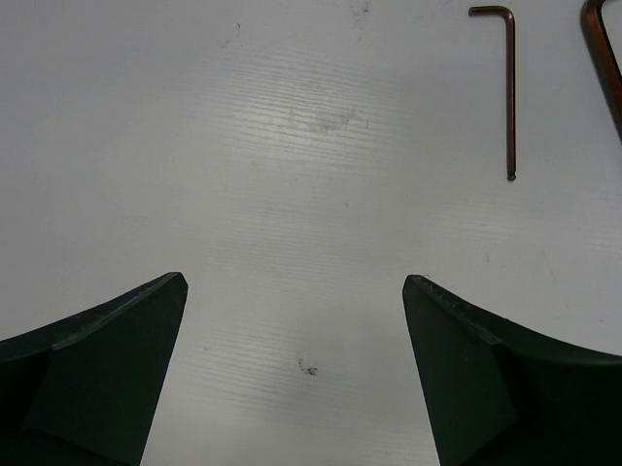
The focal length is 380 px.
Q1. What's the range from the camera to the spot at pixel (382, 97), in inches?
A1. Roughly 11.0 inches from the viewpoint.

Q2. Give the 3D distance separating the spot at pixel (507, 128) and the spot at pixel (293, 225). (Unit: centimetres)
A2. 17.2 centimetres

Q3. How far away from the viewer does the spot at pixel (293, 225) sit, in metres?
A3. 0.288 metres, roughly.

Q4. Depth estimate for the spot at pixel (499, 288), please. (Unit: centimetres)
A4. 28.0 centimetres.

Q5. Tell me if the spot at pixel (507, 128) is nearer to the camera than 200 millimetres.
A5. no

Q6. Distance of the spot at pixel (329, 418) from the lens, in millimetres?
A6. The depth is 291 millimetres.

